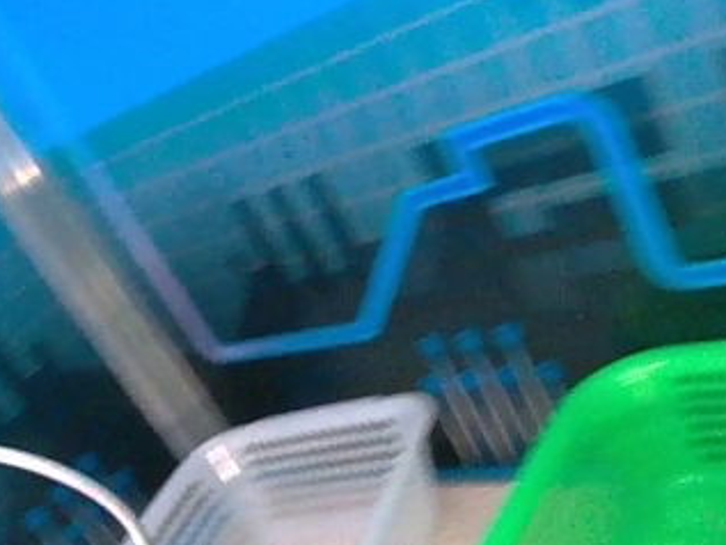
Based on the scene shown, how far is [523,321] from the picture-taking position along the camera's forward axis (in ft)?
2.256

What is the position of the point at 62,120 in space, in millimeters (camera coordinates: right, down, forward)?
(-274, -138, 811)

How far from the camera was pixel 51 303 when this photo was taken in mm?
879

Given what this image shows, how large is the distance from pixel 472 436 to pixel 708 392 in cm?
23.2

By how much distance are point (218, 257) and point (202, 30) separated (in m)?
0.218

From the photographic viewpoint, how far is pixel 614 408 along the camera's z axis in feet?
2.079

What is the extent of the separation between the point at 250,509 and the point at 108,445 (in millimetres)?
174

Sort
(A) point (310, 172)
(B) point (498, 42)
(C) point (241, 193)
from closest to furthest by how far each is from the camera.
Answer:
1. (B) point (498, 42)
2. (A) point (310, 172)
3. (C) point (241, 193)

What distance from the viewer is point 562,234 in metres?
0.629

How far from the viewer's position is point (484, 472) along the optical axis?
795 millimetres

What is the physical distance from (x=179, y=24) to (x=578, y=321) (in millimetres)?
373

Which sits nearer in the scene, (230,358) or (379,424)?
(379,424)

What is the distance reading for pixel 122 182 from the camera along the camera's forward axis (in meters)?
0.822

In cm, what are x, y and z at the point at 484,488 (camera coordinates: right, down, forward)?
(10.2, 18.4, 75.7)

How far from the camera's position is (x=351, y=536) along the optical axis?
77.4cm

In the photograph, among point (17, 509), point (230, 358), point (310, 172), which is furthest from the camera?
point (230, 358)

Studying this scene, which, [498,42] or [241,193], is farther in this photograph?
[241,193]

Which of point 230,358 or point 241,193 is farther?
point 230,358

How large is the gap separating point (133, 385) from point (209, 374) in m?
0.082

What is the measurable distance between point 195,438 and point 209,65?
0.439 m

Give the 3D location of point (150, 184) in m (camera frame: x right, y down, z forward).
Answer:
(-0.193, -0.079, 0.806)

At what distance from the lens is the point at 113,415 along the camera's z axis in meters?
0.910

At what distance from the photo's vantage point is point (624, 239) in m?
0.606
